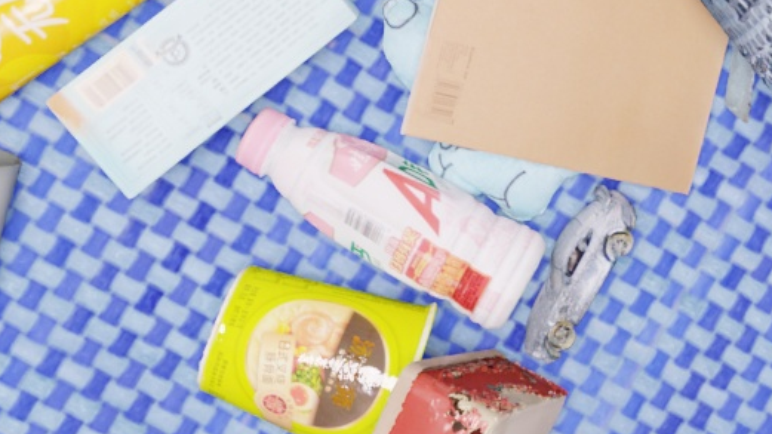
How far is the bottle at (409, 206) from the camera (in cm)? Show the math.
Endpoints: (245, 130), (527, 286)
Actual size ≈ 20.2 cm
Size in pixels = sqrt((527 - 245)^2 + (286 - 130)^2) = 322 px
Focal length ≈ 1360 px
Distance from the camera = focal length * actual size / size in pixels = 1360 * 20.2 / 322 = 85.3 cm
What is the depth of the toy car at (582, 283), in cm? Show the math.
Endpoints: (624, 194), (525, 353)
Actual size ≈ 12.2 cm
Size in pixels = sqrt((624 - 525)^2 + (353 - 194)^2) = 187 px
Distance from the camera = focal length * actual size / size in pixels = 1360 * 12.2 / 187 = 88.7 cm
